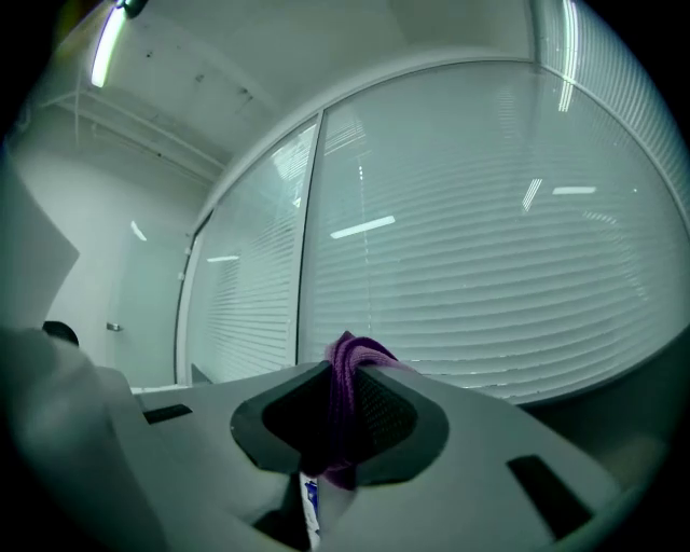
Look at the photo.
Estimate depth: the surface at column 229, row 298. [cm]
59 cm.

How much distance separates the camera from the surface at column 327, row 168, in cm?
48 cm.

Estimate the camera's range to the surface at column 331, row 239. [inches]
15 in.

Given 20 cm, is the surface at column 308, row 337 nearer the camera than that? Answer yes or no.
No.

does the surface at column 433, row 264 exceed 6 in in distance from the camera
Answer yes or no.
Yes.

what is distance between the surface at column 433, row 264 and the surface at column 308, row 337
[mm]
293 mm.

